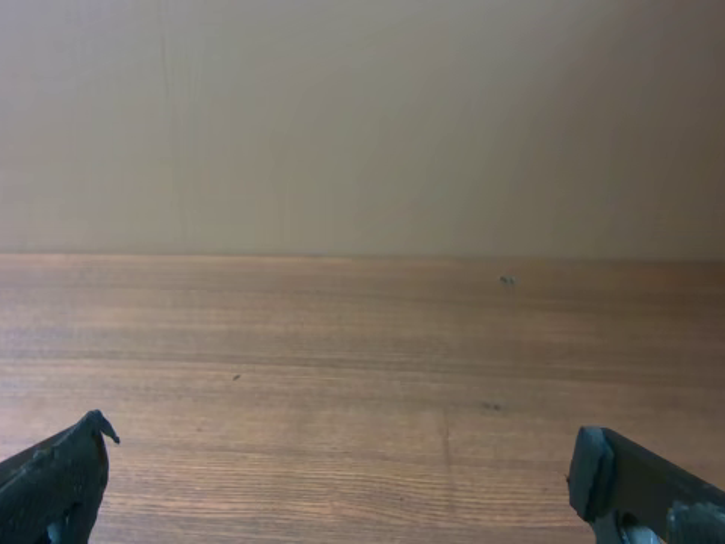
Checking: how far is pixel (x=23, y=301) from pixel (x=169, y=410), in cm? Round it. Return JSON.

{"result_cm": 27}

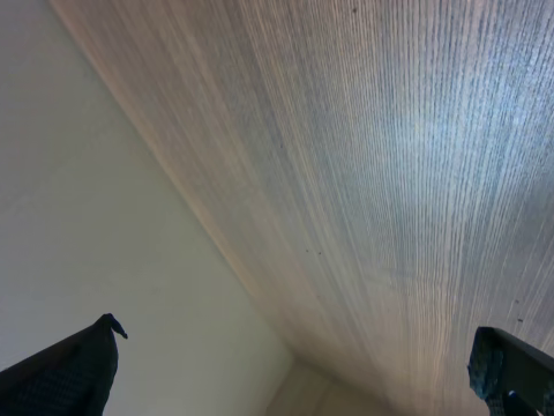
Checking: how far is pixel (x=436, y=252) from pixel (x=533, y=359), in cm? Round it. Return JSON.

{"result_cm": 27}

